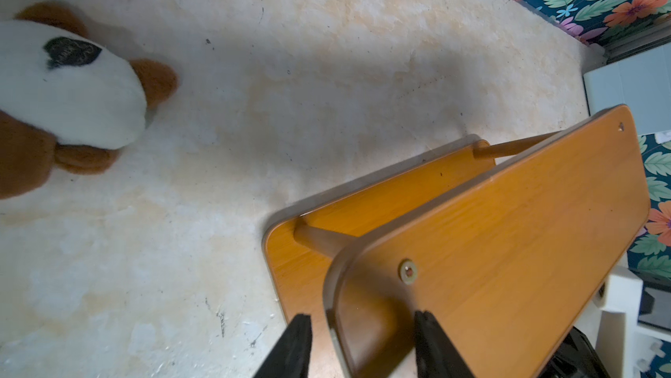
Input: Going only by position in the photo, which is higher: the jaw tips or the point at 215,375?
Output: the jaw tips
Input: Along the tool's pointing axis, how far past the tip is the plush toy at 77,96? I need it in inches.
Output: about 3.1 in
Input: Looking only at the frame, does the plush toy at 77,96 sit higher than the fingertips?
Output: yes
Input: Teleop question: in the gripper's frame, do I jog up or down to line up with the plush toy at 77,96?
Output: up
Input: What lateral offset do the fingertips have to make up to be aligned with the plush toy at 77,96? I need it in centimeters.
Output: left 15.2 cm
